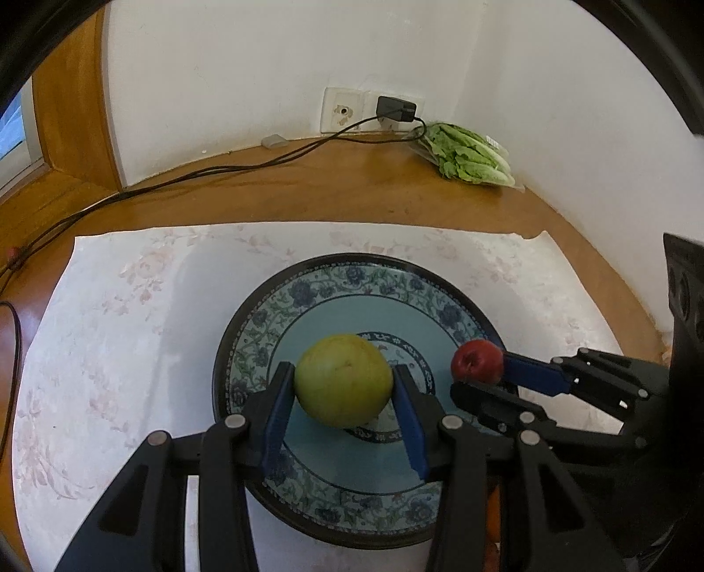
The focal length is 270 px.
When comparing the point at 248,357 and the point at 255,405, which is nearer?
the point at 255,405

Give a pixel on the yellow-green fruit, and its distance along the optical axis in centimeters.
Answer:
(343, 386), 9.8 centimeters

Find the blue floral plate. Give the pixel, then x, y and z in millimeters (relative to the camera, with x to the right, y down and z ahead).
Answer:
(308, 286), at (-20, -9, 170)

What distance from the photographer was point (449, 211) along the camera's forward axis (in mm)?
307

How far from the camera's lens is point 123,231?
0.197 metres

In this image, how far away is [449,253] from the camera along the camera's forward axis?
0.791 ft

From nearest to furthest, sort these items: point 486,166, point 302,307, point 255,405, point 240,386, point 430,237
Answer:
point 255,405 → point 240,386 → point 302,307 → point 430,237 → point 486,166

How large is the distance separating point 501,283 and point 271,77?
1.317 feet

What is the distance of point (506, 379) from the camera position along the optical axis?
0.136m

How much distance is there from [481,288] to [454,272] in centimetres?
2.9

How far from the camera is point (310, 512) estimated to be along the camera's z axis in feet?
0.294

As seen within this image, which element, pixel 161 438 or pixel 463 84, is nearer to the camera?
pixel 161 438

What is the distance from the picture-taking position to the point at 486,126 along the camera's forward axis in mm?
496

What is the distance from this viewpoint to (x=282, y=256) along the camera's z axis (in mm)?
207

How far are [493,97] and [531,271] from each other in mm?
522

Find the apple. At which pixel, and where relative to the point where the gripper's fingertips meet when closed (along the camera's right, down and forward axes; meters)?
(478, 362), offset (0.075, -0.001, -0.001)

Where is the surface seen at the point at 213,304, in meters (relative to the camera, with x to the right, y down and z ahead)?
(-0.084, 0.002, 0.166)

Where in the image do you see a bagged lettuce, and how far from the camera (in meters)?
(471,154), 0.370 meters

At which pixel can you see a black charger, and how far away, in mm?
(396, 109), 386 mm

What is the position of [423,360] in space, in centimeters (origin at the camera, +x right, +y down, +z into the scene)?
(5.1, 3.7, 15.8)

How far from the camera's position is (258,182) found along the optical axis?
284 millimetres

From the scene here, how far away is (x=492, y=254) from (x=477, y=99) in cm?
53.9

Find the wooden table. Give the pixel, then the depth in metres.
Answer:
(352, 185), 0.307 metres
